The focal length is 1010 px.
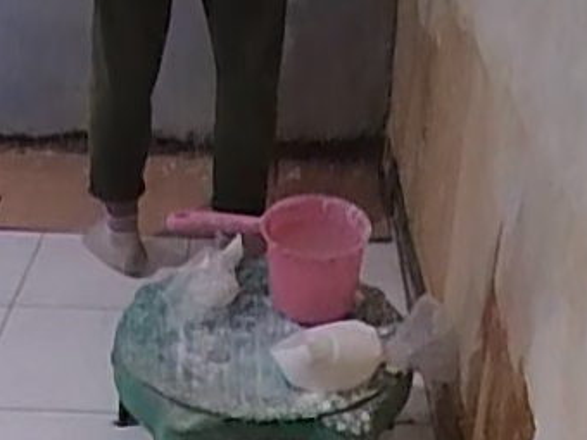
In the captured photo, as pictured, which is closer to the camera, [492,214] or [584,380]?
[584,380]

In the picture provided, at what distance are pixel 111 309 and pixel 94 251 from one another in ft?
0.817

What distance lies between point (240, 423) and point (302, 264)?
0.746ft

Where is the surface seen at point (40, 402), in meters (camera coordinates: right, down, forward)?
(-0.399, 0.289, 1.574)

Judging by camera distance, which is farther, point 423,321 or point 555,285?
point 423,321

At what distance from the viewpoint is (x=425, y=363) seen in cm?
129.3

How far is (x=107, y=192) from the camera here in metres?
1.698

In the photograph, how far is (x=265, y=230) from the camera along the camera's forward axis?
121.3cm

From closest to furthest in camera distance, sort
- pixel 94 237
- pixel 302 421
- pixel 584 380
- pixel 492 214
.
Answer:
pixel 584 380, pixel 302 421, pixel 492 214, pixel 94 237

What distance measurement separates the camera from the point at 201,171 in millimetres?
2237

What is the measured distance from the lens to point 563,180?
95.9cm

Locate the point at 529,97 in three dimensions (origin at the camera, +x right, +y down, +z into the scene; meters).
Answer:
(0.260, -0.135, 1.119)

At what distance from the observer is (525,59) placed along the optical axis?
1087 millimetres

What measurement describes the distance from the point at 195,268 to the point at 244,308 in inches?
3.99

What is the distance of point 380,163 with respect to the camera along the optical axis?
209.7 cm

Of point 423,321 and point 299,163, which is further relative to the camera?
point 299,163

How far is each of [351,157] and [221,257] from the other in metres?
0.793

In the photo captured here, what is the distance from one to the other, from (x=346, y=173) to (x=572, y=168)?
3.890 ft

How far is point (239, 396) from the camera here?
121.8cm

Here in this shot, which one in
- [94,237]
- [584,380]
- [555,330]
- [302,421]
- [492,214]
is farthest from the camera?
[94,237]

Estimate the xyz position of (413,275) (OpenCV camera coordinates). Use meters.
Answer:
(0.244, 0.112, 2.047)

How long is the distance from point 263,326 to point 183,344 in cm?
10.4

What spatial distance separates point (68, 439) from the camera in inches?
59.71
